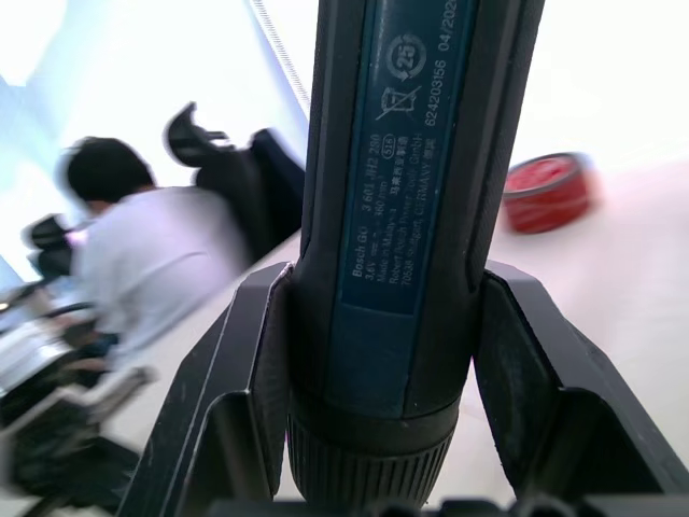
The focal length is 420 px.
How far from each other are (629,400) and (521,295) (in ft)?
0.068

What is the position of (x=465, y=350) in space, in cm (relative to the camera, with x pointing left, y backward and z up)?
(-2.3, -7.8, -1.8)

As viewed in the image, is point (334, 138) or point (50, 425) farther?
point (50, 425)

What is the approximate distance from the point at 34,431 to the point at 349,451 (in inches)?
7.73

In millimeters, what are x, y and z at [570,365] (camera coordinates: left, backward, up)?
(-33, -60, -16)

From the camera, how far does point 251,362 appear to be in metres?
0.062

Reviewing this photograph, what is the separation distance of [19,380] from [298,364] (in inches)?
7.03

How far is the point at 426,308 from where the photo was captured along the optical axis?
0.239 feet

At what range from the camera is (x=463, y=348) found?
0.255ft

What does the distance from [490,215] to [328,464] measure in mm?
59

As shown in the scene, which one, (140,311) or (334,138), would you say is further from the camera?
(140,311)

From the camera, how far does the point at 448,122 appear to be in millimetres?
63

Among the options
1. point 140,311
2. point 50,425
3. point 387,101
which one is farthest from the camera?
point 140,311

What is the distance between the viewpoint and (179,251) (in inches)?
37.70

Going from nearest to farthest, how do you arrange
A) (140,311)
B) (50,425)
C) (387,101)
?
(387,101), (50,425), (140,311)

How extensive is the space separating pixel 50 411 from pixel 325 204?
0.681 ft

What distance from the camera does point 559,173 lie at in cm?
43.3

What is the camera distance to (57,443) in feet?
0.686

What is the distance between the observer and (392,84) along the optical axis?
6.3 cm

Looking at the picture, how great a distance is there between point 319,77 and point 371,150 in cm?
1.5

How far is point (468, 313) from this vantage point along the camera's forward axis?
0.076m

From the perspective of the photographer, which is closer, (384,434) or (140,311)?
(384,434)

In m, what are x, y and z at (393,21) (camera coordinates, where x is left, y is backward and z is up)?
(-0.007, -0.060, 0.034)
